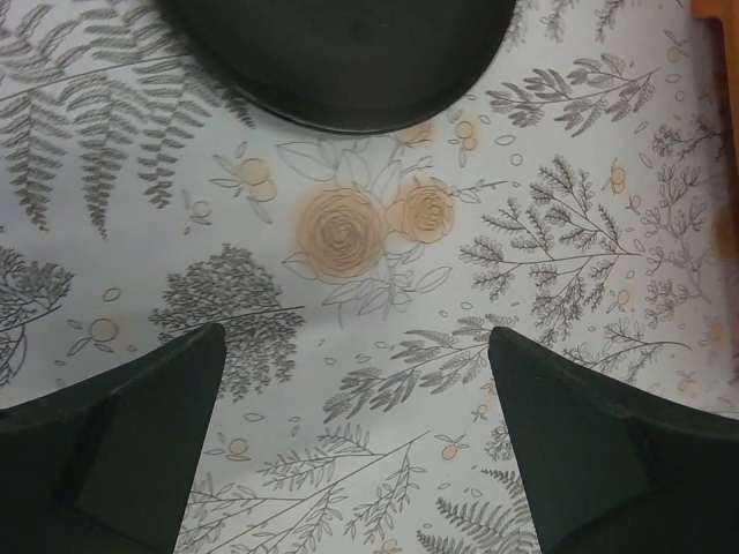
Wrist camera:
Looking at this photo, is point (618, 245) or point (419, 39) farther from where the picture was taken? That would be point (618, 245).
What is the true 3D distance from point (682, 47) to point (730, 195), in inches? roughly 3.9 inches
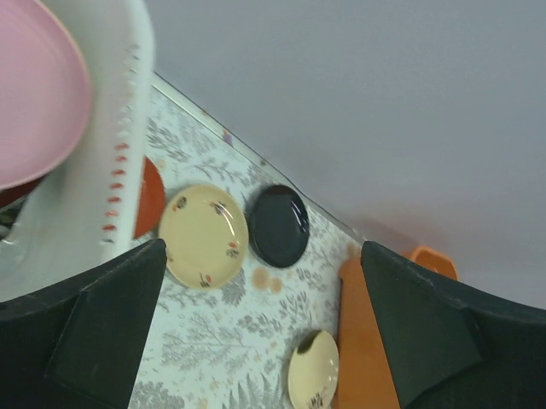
Looking at this photo, is point (205, 45) or point (168, 149) farther from where the picture was taken? That would be point (168, 149).
What is the true 3D distance from point (464, 290) to point (205, 45), in inches? roughly 16.4 inches
